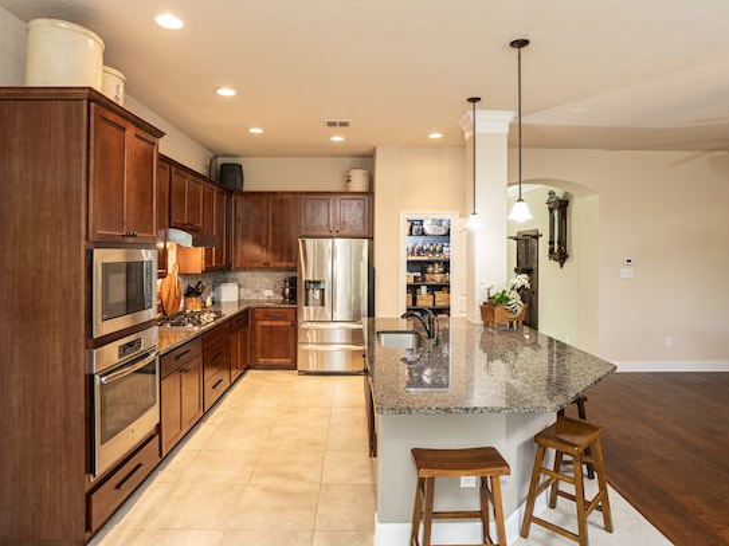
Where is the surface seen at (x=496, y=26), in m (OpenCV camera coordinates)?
(0.73, -1.39, 2.76)

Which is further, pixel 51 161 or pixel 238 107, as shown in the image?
pixel 238 107

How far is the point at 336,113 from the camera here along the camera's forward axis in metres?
4.41

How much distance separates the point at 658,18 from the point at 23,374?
3.74 metres

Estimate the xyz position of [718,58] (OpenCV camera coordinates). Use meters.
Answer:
(2.30, -1.40, 3.27)

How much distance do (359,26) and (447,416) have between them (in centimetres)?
216

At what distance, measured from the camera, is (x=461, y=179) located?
5885mm

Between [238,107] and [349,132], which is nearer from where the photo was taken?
[238,107]

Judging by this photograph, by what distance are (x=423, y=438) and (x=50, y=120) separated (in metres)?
2.32

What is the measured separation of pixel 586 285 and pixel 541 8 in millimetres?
4606

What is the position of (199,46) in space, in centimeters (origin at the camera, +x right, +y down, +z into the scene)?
(-102, -140, 296)

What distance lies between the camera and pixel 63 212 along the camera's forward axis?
7.26 ft

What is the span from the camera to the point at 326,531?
2.55 metres

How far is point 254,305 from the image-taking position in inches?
236

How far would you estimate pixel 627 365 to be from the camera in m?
6.20

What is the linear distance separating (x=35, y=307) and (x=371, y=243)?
4224 mm

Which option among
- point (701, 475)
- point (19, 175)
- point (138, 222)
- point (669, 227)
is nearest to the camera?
point (19, 175)

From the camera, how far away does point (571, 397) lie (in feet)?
6.72

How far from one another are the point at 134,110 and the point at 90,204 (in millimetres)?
2136

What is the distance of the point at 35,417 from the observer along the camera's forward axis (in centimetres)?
222

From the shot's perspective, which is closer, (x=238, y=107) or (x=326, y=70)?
(x=326, y=70)

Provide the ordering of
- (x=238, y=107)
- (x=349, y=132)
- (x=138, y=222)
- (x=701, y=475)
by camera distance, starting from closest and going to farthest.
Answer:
(x=138, y=222) → (x=701, y=475) → (x=238, y=107) → (x=349, y=132)

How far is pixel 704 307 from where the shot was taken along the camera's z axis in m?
6.25
